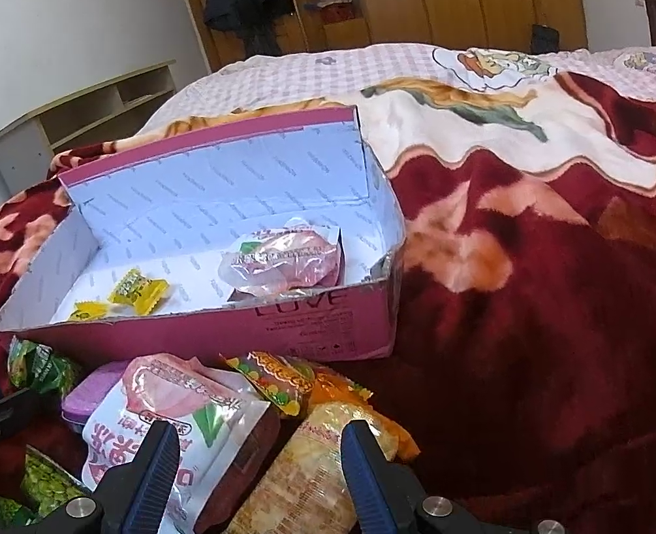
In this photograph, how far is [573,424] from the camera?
0.136 meters

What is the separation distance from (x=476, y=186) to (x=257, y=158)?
169 mm

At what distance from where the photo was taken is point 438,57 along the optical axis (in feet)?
2.657

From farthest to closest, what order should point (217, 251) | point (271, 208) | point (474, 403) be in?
point (271, 208) > point (217, 251) > point (474, 403)

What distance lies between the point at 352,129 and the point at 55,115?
5.188 feet

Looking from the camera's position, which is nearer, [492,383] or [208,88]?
[492,383]

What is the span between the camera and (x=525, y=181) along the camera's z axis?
262 millimetres

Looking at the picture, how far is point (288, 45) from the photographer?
2.918 metres

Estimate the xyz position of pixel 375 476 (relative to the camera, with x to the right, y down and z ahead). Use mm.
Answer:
(13, 48, 85)

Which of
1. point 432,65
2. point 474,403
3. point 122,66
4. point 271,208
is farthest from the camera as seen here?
point 122,66

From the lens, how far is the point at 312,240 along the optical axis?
9.23 inches

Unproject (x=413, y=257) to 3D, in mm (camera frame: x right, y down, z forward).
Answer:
(58, -7, 268)

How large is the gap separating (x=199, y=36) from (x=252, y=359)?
3.627m

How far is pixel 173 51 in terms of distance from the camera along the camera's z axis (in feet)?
8.531

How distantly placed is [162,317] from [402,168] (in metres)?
0.274

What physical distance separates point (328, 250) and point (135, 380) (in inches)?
4.86

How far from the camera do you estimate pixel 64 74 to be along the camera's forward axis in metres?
1.588

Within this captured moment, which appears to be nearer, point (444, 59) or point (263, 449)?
point (263, 449)

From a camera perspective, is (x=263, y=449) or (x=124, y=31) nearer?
(x=263, y=449)

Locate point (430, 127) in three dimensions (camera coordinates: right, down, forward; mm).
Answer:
(128, -171, 463)

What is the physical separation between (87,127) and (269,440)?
5.665 feet

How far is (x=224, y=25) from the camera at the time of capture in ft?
9.248

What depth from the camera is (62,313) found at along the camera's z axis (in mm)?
284
